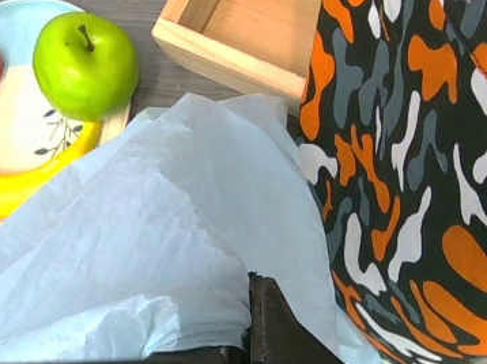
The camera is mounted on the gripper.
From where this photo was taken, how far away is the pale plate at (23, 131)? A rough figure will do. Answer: 46cm
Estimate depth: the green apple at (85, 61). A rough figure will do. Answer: 39cm
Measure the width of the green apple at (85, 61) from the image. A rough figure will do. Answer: 8cm
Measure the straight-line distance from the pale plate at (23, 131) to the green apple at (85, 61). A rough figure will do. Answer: 12cm
